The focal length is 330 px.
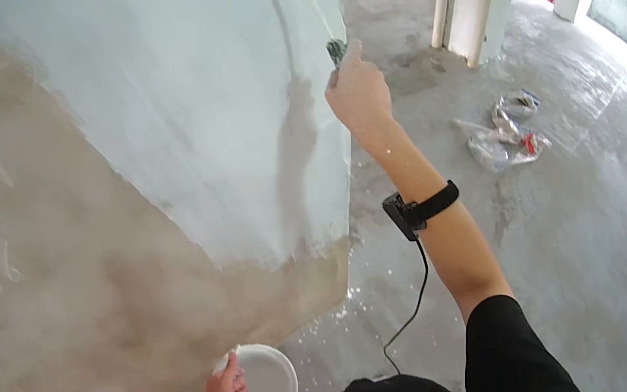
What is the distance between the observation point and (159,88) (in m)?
0.384

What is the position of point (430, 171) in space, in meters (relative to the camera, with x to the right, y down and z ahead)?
(0.146, -0.032, 0.386)

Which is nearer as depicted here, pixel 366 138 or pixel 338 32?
pixel 366 138

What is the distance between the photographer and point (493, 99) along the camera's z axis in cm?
237.3

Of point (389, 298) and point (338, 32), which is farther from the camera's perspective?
point (389, 298)

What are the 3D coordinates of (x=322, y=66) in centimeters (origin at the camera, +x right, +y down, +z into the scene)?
(1.9, -23.2, 54.9)

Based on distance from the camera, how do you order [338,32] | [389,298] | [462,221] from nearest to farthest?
1. [462,221]
2. [338,32]
3. [389,298]

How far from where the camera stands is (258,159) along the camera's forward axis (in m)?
0.599

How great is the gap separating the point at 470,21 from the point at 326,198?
263.7cm

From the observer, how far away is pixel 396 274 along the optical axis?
67.05 inches

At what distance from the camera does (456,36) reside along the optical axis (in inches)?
105.90

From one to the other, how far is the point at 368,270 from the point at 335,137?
1.160 metres

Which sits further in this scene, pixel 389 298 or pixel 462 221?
pixel 389 298

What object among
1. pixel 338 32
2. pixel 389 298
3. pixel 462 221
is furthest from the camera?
pixel 389 298

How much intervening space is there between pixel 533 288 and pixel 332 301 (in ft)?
3.708

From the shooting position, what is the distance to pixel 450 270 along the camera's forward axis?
369 millimetres

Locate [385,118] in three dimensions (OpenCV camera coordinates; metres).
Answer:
(0.090, -0.099, 0.392)

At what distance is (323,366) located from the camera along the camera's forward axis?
141.8cm

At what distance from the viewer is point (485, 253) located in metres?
0.348

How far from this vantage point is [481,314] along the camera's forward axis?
1.040ft

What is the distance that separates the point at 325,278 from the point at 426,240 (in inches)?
35.66

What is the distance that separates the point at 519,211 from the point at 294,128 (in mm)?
1832

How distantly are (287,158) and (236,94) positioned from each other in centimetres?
20.4
